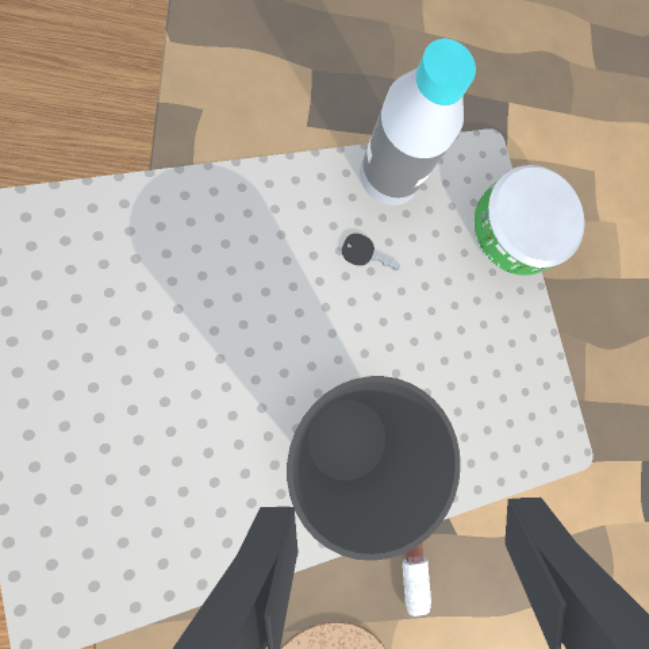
Distance, please: fingertips to the spot at pixel <84, 357>. Use millimetres.

255

in the cam frame, jaws up or down toward the bottle

up

Left or right of the gripper: the can?

right

Vertically, in the tool's frame, how far is it from the tool tip's line to the can in millimetres? Positive means up.

91

